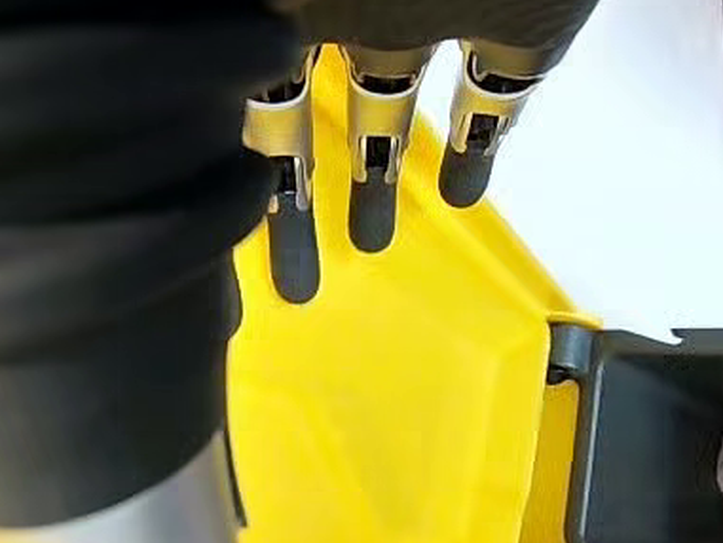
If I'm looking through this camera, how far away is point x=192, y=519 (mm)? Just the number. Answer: 64
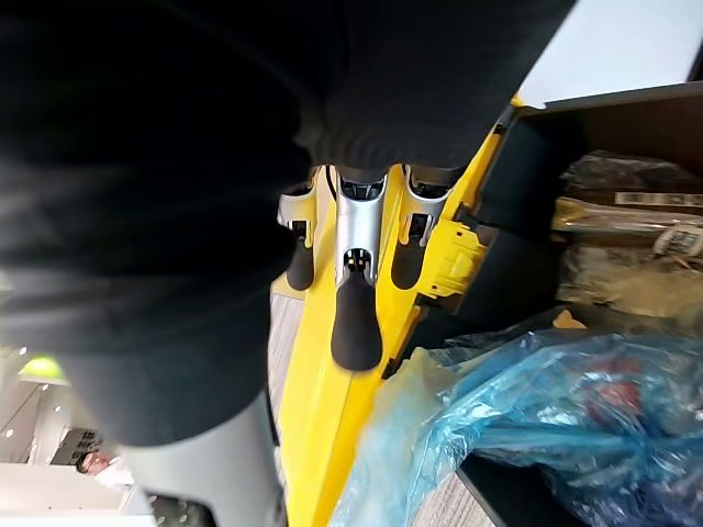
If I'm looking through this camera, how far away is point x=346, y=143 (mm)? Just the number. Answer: 67
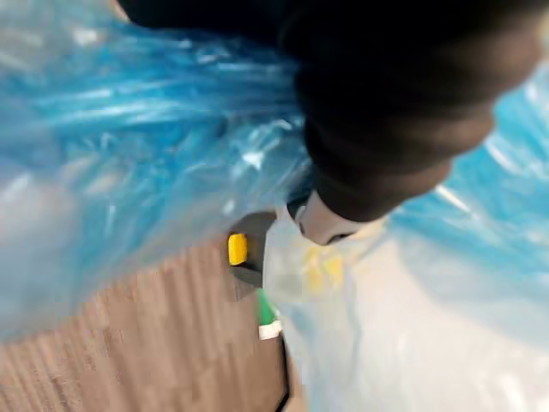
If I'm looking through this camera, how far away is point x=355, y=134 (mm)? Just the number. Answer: 57
